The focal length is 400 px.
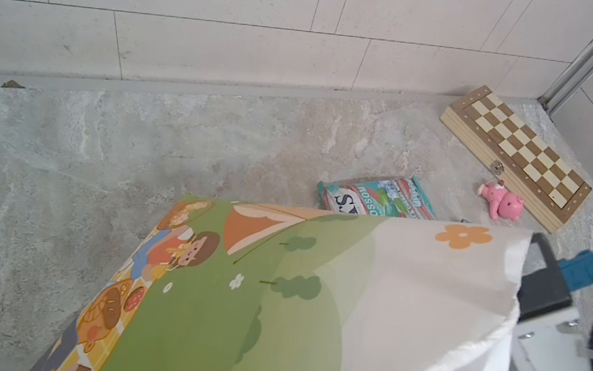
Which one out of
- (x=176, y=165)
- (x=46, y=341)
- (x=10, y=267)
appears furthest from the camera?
(x=176, y=165)

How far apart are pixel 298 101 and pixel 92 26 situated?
0.840 feet

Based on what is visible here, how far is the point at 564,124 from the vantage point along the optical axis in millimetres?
785

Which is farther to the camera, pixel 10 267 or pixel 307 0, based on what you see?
pixel 307 0

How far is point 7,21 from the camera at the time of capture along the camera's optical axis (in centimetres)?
46.2

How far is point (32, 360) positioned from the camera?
0.330 meters

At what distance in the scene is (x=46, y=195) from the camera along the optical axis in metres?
0.412

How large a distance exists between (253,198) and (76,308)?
194 millimetres

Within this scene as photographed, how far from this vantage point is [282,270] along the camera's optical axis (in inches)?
6.77

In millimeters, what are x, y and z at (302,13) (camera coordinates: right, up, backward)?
(11, 207, -534)

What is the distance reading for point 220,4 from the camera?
1.641ft

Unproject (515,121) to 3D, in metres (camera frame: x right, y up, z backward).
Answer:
(0.374, 0.100, -0.646)

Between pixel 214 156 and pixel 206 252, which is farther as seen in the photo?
pixel 214 156

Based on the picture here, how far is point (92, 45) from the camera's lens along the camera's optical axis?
1.651ft

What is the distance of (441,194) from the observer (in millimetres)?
549

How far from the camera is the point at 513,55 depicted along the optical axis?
27.12 inches

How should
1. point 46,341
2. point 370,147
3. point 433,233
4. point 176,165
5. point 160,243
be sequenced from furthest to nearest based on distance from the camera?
1. point 370,147
2. point 176,165
3. point 46,341
4. point 160,243
5. point 433,233

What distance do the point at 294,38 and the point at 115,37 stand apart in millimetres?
217

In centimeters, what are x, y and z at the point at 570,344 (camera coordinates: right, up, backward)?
(12.6, -6.8, -16.5)

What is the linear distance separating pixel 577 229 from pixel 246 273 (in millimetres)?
613

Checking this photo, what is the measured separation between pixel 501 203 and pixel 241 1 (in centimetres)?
43.4

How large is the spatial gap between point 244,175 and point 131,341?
11.36 inches

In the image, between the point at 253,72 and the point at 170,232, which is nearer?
the point at 170,232
